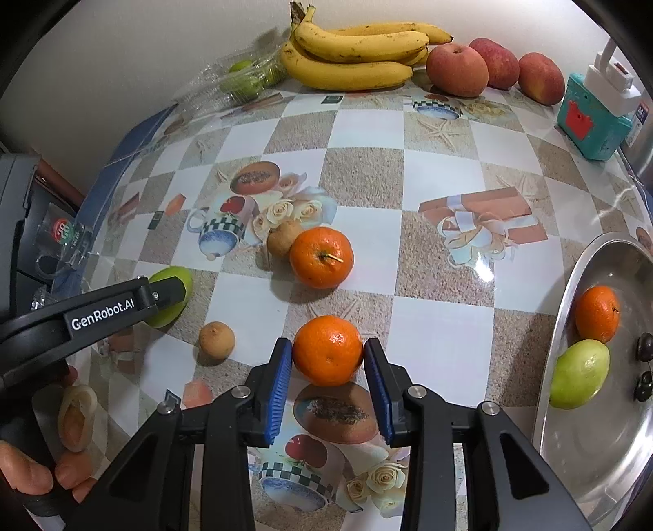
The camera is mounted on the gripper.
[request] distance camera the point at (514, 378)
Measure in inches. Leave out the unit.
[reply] 4.5
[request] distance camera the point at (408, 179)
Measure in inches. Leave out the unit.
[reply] 6.8
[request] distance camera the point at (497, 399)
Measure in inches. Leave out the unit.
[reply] 4.4
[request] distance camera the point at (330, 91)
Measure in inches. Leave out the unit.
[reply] 9.5
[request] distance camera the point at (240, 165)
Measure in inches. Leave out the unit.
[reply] 8.8
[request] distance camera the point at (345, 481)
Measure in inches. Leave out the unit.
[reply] 4.6
